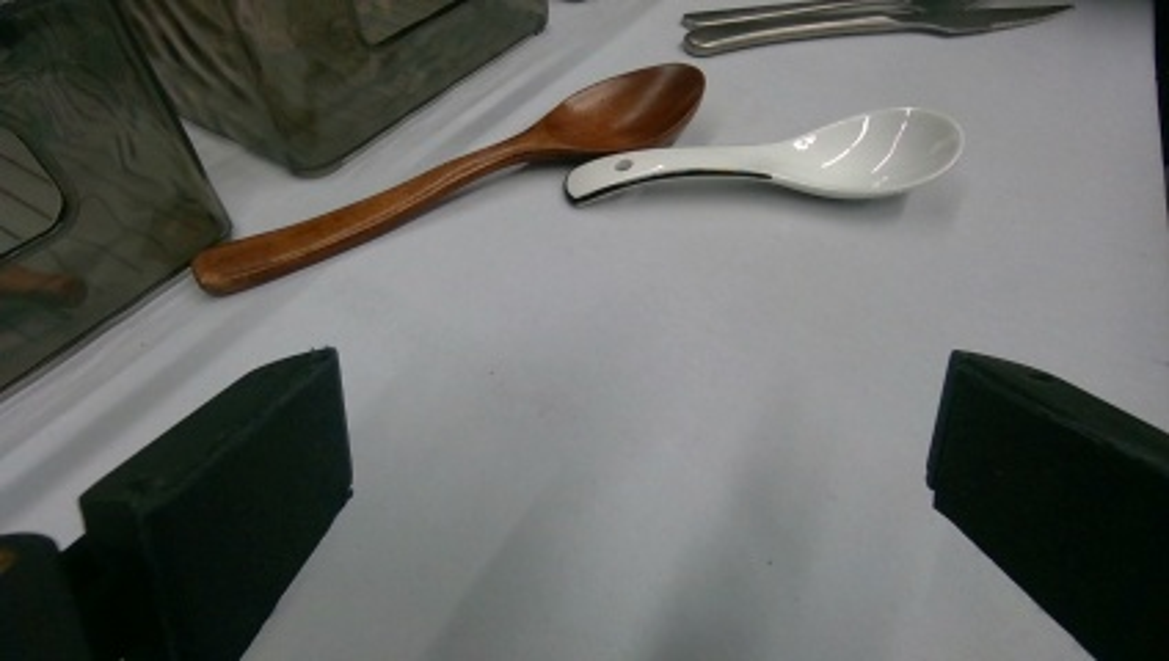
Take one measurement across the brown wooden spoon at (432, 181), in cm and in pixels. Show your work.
True size ≈ 17.7 cm
Opposite edges: (194, 265), (704, 87)
Apparent size = √((704 − 194)² + (265 − 87)²) = 540 px
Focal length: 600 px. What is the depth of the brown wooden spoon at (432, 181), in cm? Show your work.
Depth = focal length × true size ÷ apparent size = 600 × 17.7 ÷ 540 = 19.7 cm
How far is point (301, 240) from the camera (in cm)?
17.8
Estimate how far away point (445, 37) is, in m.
0.227
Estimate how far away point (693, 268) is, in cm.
18.6
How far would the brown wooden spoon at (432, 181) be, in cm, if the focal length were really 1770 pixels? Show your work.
Depth = focal length × true size ÷ apparent size = 1770 × 17.7 ÷ 540 = 58.0 cm
